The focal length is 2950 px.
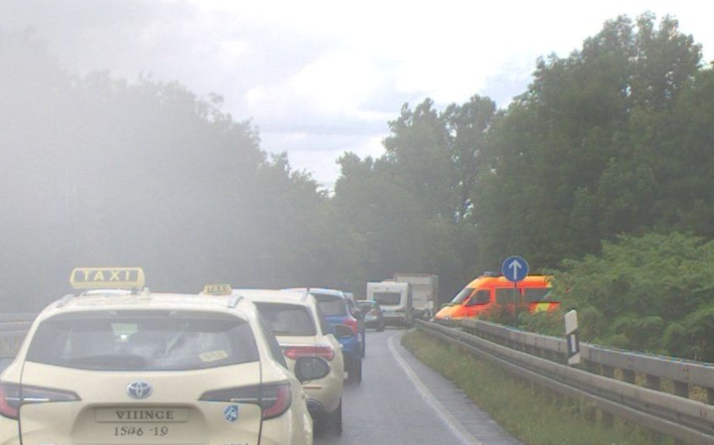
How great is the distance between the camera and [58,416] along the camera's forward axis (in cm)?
1476

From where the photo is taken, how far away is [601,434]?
26301 mm

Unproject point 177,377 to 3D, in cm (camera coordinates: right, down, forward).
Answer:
(-90, 78, 1480)

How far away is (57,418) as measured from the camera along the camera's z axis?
14726 mm

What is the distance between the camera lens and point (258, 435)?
581 inches

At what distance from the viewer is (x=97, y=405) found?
14721 millimetres

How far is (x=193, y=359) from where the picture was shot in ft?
54.8

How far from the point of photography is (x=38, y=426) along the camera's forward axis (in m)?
14.7

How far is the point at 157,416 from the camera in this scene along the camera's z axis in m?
14.7

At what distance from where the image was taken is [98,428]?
14.7 m
